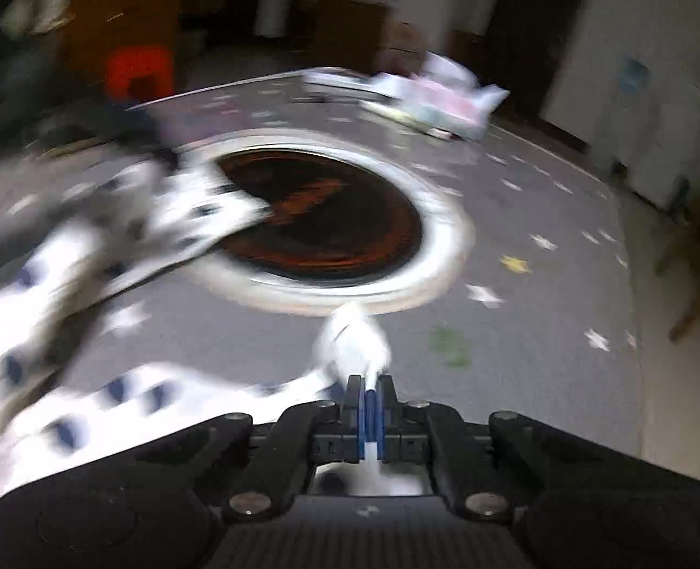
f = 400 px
The spot at pixel (24, 365) has a depth from the camera of 0.15 meters.
Looking at the spot at pixel (407, 34) and the spot at pixel (497, 429), what sits nearer the lens is the spot at pixel (497, 429).
The camera is separated from the spot at pixel (550, 28) by 3.38 meters.
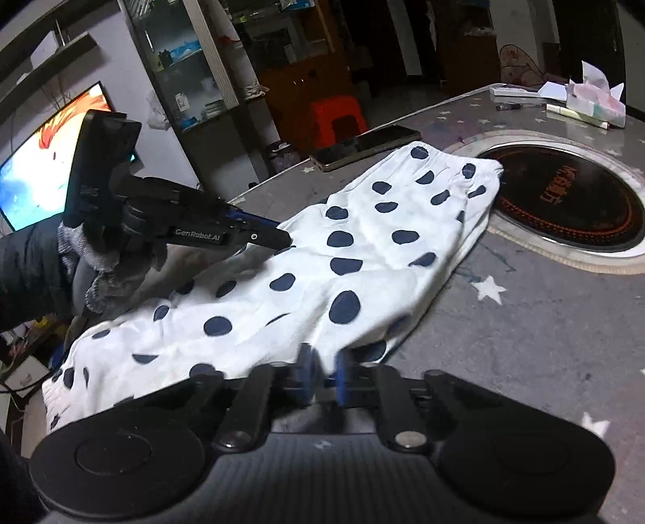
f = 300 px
The spot at pixel (406, 289) has a depth from the camera of 0.17 meters.
Looking at the spot at pixel (204, 90) and the spot at pixel (406, 165), what sits nearer the lens is the spot at pixel (406, 165).
The camera is separated from the spot at pixel (327, 212) by 0.28 meters.
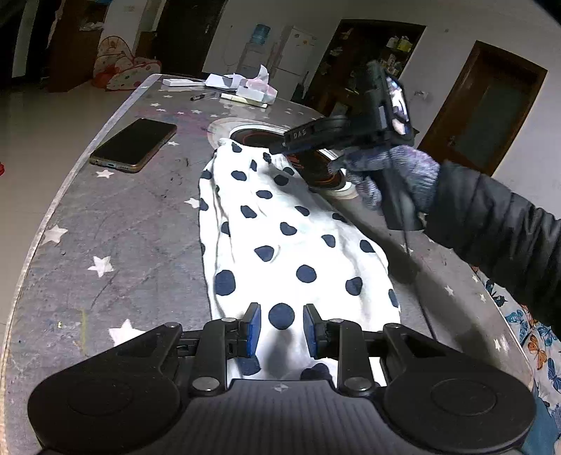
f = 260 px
The spot at pixel (188, 43) has a depth from the camera of 3.20 meters.
Looking at the spot at pixel (278, 70) and the spot at pixel (148, 121), what sits nearer the lens is the spot at pixel (148, 121).
The camera is separated from the spot at pixel (447, 300) by 0.33 meters.
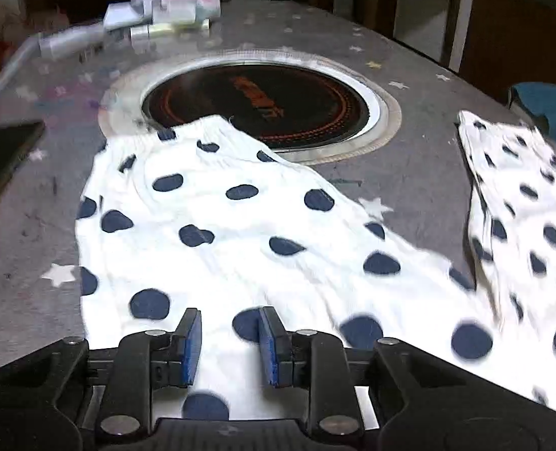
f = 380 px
The spot at pixel (475, 102) has a depth from the camera of 0.43 meters.
Looking at the spot at pixel (430, 47) and the spot at pixel (165, 195), what sits nearer the lens is the spot at pixel (165, 195).
The camera is separated from the spot at pixel (347, 108) by 0.37 meters.
